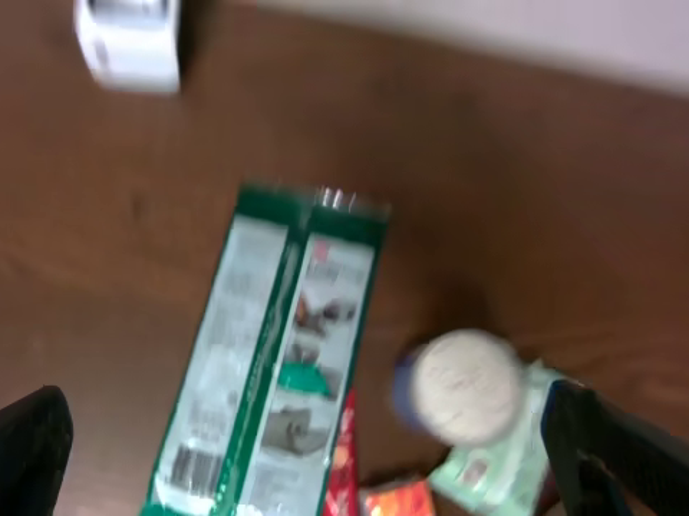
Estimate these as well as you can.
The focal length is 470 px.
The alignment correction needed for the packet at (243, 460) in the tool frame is 2 inches left and 9 inches down.
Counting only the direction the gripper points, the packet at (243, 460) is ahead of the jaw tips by 8 inches.
